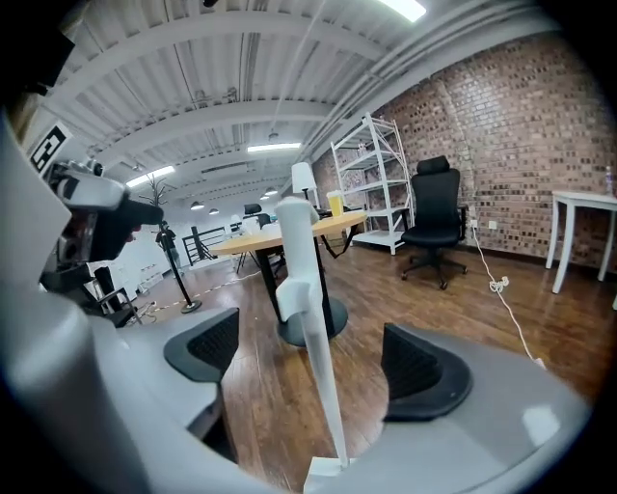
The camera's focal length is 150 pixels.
Do you think the spot at <233, 148> or the spot at <442, 292> is closer to the camera?
Answer: The spot at <442, 292> is closest.
How far does the spot at <181, 182> lie from the point of view of this shot?
Answer: 12.3 ft, roughly.
Which of these two is further from the camera: the spot at <384, 202>, the spot at <361, 161>?
Answer: The spot at <384, 202> is the more distant one.
If I drew a straight line from the spot at <384, 202> to the spot at <361, 161>, how long would it be?
Answer: That's roughly 2.9 ft.
